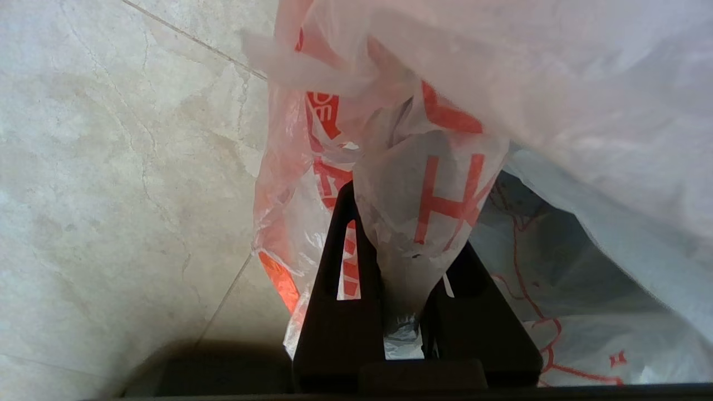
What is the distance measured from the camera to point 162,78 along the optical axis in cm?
34.8

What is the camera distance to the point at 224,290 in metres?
0.504

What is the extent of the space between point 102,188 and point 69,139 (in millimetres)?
60

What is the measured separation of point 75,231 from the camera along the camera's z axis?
44.1 cm

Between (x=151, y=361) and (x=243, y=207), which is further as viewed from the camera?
(x=151, y=361)

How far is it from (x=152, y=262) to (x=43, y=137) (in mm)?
182

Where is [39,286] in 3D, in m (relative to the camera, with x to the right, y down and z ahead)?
(-0.423, 0.110, 0.488)

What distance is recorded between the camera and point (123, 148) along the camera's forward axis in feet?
1.269

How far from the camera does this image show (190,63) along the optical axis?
1.115 ft

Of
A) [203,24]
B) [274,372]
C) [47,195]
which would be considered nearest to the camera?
[203,24]

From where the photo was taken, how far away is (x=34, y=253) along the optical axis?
1.503ft

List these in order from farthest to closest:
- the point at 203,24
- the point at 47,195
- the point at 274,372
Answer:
the point at 274,372, the point at 47,195, the point at 203,24

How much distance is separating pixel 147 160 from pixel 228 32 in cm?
16.9

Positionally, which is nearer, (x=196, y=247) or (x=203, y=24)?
(x=203, y=24)

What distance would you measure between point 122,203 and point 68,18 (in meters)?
0.192

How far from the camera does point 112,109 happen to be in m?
0.364

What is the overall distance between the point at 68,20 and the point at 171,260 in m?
0.280

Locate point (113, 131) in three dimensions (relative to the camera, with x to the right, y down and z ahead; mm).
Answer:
(-250, -76, 377)

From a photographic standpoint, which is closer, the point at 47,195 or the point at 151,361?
the point at 47,195

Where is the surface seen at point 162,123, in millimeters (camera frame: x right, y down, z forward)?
(-197, -83, 373)

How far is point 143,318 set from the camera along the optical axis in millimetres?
529

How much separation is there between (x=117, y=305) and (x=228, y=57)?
1.300 feet

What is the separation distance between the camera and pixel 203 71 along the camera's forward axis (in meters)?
0.343
